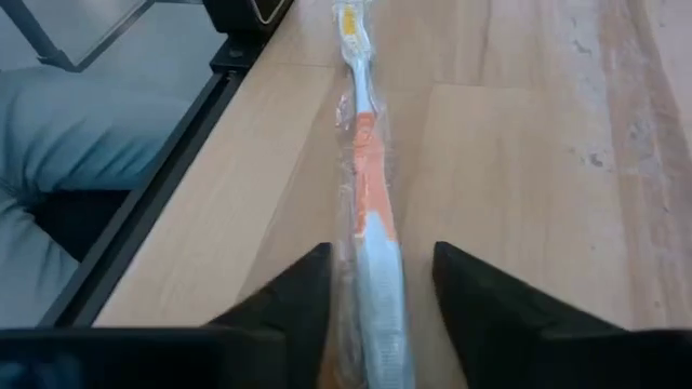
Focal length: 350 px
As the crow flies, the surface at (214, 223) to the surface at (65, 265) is 43 centimetres.
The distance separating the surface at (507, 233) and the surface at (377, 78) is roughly 9 centimetres.
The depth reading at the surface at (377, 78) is 16 centimetres.
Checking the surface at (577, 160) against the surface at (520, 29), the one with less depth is the surface at (577, 160).
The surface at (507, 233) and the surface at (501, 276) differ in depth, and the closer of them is the surface at (501, 276).
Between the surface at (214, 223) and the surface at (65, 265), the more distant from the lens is the surface at (65, 265).
